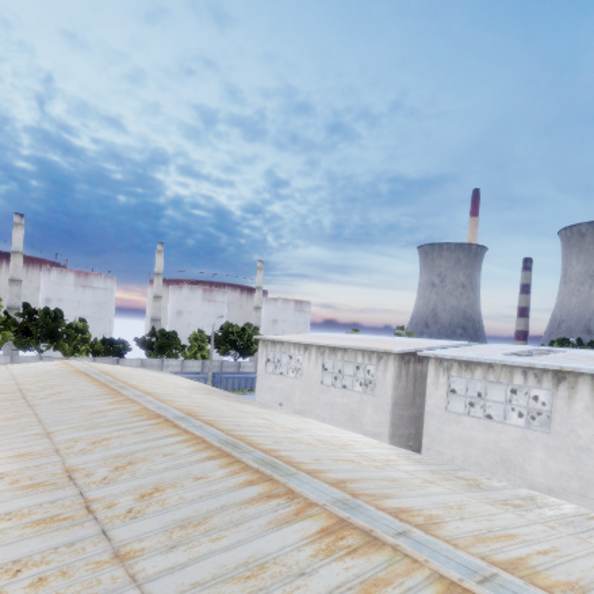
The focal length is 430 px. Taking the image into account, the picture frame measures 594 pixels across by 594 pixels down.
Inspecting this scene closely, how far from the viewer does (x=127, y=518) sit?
6879 mm

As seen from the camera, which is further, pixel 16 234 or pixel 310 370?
pixel 16 234

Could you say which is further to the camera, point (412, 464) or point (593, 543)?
point (412, 464)

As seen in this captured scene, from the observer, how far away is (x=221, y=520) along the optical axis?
675cm

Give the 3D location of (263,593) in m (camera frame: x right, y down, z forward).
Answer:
(-0.41, 3.64, 4.92)

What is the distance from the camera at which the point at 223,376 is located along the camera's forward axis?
57.4m

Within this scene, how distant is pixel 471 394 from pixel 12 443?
24967mm

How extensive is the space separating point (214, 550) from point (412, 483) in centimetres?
526

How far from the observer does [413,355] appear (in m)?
28.3

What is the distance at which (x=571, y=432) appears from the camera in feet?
60.7

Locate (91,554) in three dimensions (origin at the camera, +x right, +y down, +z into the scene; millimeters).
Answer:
(-2942, 3712, 5877)

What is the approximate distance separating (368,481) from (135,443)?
600 centimetres

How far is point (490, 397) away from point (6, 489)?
2808 centimetres

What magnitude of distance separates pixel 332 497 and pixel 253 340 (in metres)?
63.5

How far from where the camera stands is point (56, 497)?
778 cm

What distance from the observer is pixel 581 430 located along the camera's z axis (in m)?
18.2

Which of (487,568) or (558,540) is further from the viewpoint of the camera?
(558,540)

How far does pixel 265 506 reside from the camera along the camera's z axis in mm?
7174

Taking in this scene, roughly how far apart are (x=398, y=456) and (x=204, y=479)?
6.62m

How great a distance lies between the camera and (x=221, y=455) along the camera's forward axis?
980cm

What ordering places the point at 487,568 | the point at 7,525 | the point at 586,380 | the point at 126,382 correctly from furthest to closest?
the point at 126,382
the point at 586,380
the point at 7,525
the point at 487,568

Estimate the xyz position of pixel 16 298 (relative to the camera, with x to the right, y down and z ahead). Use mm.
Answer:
(-47649, 908, 74960)

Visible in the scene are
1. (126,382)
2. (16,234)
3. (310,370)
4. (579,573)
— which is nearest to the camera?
(579,573)
